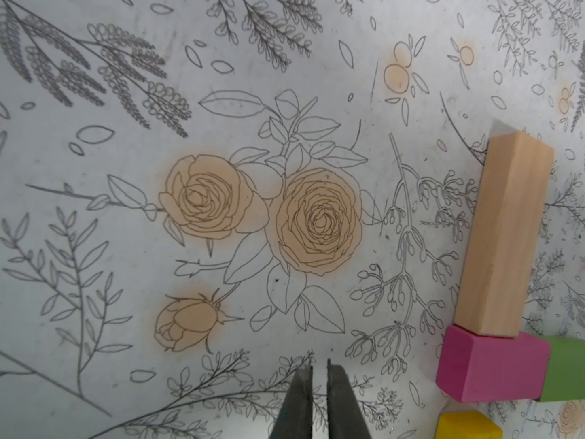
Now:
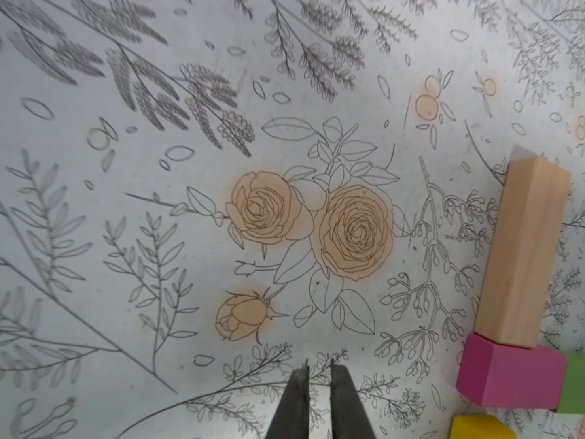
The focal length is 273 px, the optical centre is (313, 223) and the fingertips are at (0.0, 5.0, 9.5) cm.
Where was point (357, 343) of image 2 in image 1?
[325, 344]
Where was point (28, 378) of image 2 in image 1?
out of view
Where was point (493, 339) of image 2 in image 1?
[474, 331]
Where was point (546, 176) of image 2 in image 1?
[528, 154]
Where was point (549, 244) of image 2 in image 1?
[530, 227]
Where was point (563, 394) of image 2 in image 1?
[546, 381]
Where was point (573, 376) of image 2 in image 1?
[556, 362]
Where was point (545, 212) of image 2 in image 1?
[526, 193]
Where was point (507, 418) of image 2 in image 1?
[489, 409]
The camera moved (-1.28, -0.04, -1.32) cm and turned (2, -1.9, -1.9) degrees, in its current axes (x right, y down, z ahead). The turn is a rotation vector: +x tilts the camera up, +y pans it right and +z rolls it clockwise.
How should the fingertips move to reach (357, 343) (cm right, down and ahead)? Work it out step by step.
Match in image 1: (325, 344)
Lens distortion: small
Corrected for the turn = (325, 344) rotated by (-2, 1.9, 1.9) degrees = (330, 356)
Disparity in x = 330 - 357 = -27 px
Pixels from centre = 330 - 313 = 17 px
Depth = (focal length × move right - pixels from centre × move ahead) / disparity = (273 × (-1.28) - 17 × (-1.32)) / (-27) = (-349.44 - (-22.44)) / (-27) = -327 / (-27) = 12.1 cm
Right of the camera ≈ 1.9 cm
Down from the camera ≈ 5.0 cm
From the fingertips = (right, down, depth) - fingertips = (1.9, 5.0, 12.1) - (0.0, 5.0, 9.5) = (1.9, 0.0, 2.6) cm
Is that point where the fingertips would close? no
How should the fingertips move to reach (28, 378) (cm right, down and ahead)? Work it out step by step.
Match in image 1: out of view, so can't triangulate
Depth by eye ≈ 8.3 cm
Right of the camera ≈ -8.7 cm
Down from the camera ≈ 4.4 cm
From the fingertips = (right, down, depth) - fingertips = (-8.7, 4.4, 8.3) - (0.0, 5.0, 9.5) = (-8.7, -0.6, -1.2) cm
Is that point where the fingertips would close? no
